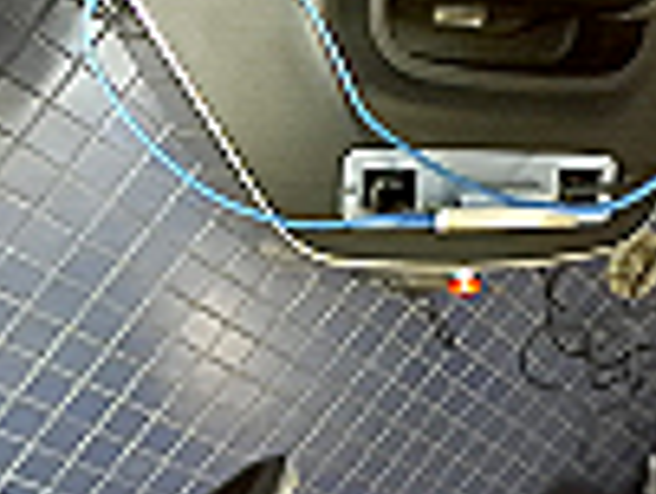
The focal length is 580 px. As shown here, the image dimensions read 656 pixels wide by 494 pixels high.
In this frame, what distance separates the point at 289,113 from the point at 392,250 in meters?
0.115

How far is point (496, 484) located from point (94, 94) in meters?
0.874

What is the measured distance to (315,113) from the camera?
0.378m

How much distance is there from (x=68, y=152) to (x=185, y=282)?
0.202 m

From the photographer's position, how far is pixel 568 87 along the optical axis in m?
0.386

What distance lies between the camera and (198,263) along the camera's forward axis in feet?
2.463

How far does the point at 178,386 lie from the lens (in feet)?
2.614

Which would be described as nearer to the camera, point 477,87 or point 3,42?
point 477,87

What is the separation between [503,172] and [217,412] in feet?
1.872

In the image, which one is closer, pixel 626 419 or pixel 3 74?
pixel 3 74

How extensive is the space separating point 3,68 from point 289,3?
426 millimetres

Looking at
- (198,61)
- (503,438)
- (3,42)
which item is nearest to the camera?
(198,61)

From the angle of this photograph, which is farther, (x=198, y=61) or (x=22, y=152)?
(x=22, y=152)

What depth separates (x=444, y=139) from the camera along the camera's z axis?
40.0 cm

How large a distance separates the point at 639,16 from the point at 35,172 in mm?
617

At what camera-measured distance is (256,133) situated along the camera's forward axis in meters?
0.372

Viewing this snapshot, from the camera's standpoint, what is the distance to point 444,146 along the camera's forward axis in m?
0.401

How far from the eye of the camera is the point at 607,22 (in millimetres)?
418

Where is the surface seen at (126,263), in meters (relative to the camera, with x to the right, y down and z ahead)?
(-0.245, 0.020, 0.730)

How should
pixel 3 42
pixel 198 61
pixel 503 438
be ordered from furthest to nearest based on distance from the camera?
1. pixel 503 438
2. pixel 3 42
3. pixel 198 61

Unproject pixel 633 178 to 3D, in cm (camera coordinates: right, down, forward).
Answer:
(24.2, -5.4, 44.6)

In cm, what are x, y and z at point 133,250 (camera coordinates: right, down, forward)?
(-23.6, 0.4, 72.8)

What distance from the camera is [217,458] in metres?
0.846
